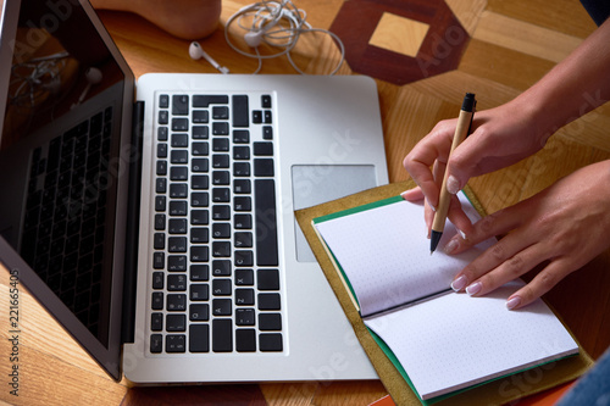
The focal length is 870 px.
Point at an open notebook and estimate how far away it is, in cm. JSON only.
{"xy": [428, 302], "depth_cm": 84.5}
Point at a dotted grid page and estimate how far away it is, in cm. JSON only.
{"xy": [470, 339], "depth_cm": 81.7}
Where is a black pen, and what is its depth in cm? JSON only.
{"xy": [445, 194], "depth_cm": 84.0}
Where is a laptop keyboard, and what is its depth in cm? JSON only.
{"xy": [215, 226], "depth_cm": 88.4}
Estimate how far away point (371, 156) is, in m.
0.934
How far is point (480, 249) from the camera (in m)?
0.870
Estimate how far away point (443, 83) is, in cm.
99.6
